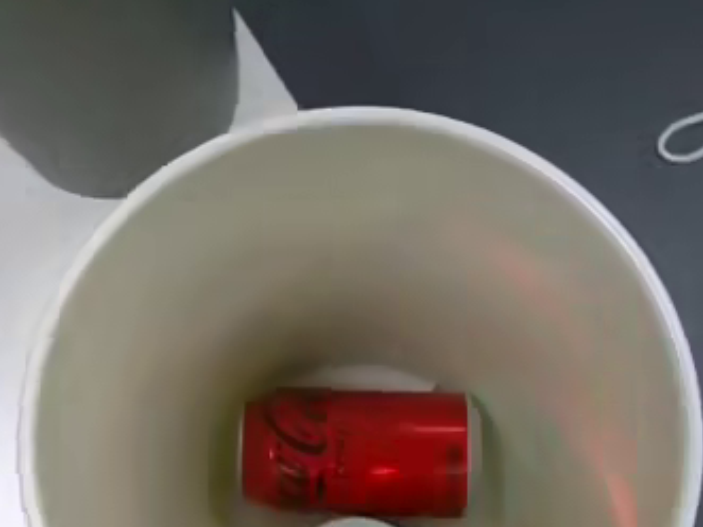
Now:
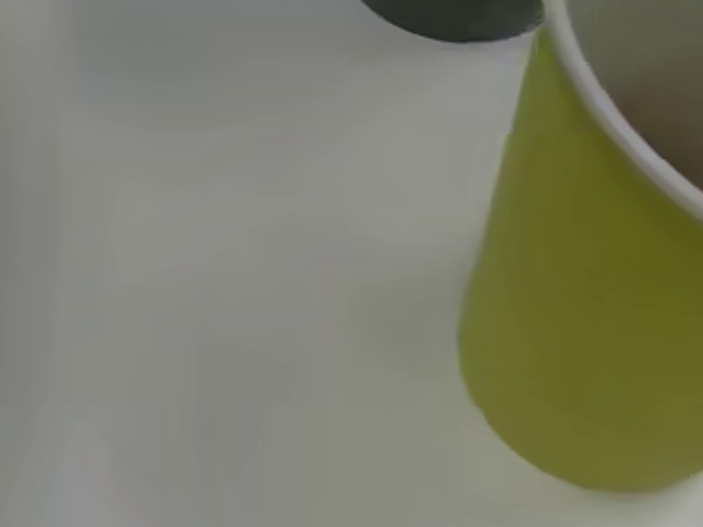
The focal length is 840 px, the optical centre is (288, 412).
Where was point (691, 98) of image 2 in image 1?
[325, 300]
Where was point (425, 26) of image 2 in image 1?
[111, 187]
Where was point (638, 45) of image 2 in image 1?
[239, 302]
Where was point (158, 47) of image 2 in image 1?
out of view
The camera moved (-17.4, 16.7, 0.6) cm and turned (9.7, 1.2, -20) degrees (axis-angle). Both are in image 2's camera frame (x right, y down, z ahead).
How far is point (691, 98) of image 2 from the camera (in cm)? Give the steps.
Match in image 1: (325, 300)
Lens distortion: small
Corrected for the turn = (325, 300) rotated by (-9.7, -1.2, 20) degrees = (319, 456)
Shift in x = 319 - 691 = -372 px
Pixels from centre = 319 - 288 = 31 px
Depth = (focal length * move right - pixels from centre * move ahead) / shift = (840 * (-17.4) - 31 * 0.6) / (-372) = (-14616 - 18.6) / (-372) = -14634.6 / (-372) = 39.3 cm
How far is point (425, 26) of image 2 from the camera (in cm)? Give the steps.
Match in image 1: (111, 187)
Lens distortion: small
Corrected for the turn = (111, 187) rotated by (-9.7, -1.2, 20) degrees = (160, 283)
Shift in x = 160 - 425 = -265 px
Pixels from centre = 160 - 288 = -128 px
Depth = (focal length * move right - pixels from centre * move ahead) / shift = (840 * (-17.4) - (-128) * 0.6) / (-265) = (-14616 - (-76.8)) / (-265) = -14539.2 / (-265) = 54.9 cm
